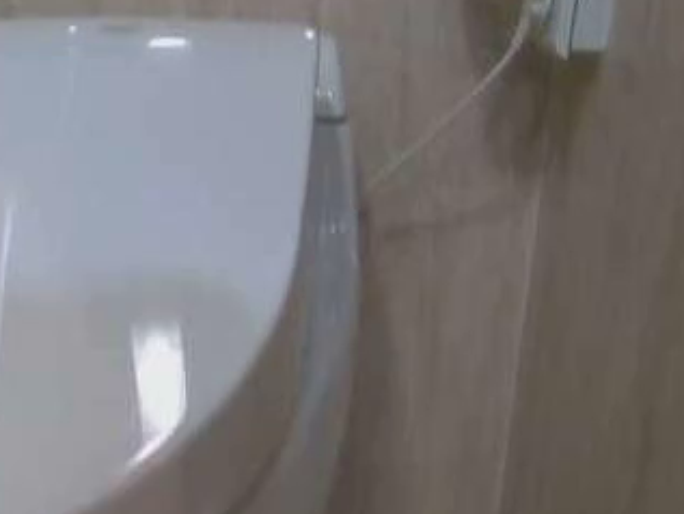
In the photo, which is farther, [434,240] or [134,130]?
[434,240]

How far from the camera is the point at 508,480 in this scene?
0.940 meters

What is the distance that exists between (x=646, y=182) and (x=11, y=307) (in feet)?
1.778

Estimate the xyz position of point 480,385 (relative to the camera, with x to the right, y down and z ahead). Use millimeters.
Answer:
(176, 129, 958)

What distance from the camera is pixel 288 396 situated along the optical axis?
399 mm

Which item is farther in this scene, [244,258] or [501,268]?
[501,268]

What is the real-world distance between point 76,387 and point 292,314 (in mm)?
132

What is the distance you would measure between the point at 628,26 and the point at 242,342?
1.710ft

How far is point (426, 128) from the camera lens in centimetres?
92.6

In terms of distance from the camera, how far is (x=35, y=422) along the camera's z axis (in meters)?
0.300

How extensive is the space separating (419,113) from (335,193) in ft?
0.742

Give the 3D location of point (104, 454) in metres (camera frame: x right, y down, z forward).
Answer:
(-0.102, 0.063, 0.285)

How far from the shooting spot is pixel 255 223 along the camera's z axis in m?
0.445

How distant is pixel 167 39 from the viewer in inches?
23.83

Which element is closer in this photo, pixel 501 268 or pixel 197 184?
pixel 197 184

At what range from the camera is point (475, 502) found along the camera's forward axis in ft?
3.195

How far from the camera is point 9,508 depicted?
25.1 cm
